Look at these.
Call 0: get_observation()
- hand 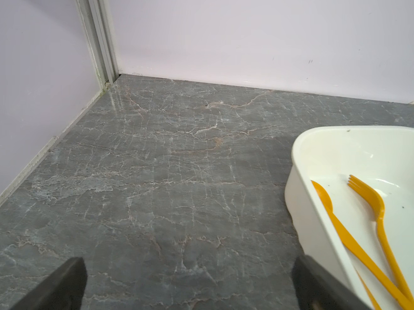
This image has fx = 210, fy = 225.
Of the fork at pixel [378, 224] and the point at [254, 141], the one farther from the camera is the point at [254, 141].
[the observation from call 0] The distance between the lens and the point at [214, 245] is 201 millimeters.
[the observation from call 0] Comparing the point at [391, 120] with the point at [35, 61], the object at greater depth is the point at [391, 120].
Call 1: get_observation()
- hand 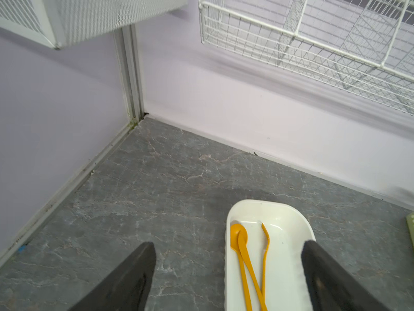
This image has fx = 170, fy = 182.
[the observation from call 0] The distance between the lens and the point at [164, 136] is 301 millimeters.
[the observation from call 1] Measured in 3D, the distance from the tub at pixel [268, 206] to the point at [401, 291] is 321 millimeters.
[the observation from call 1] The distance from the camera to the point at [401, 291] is 318 millimeters.
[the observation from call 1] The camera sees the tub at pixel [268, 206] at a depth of 333 millimeters.
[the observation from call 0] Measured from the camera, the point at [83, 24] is 358 millimeters away.
